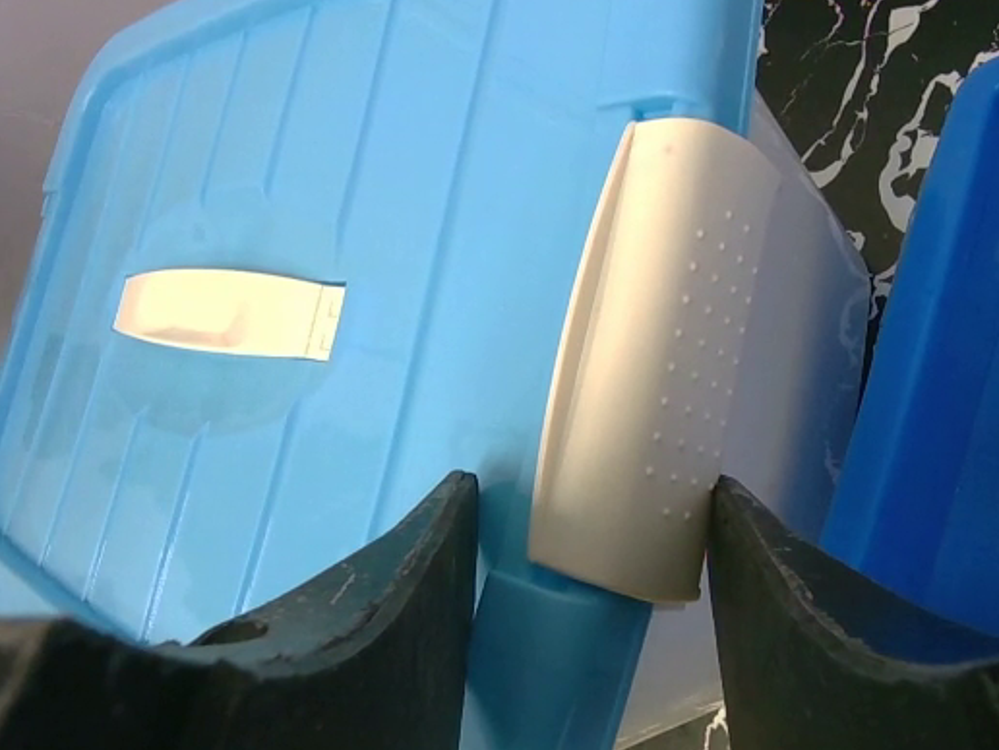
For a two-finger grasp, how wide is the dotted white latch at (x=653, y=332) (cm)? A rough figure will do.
It measures about 3cm.

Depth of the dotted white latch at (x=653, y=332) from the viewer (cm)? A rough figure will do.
It's roughly 13cm from the lens.

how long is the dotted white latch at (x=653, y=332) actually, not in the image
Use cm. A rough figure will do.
8cm end to end.

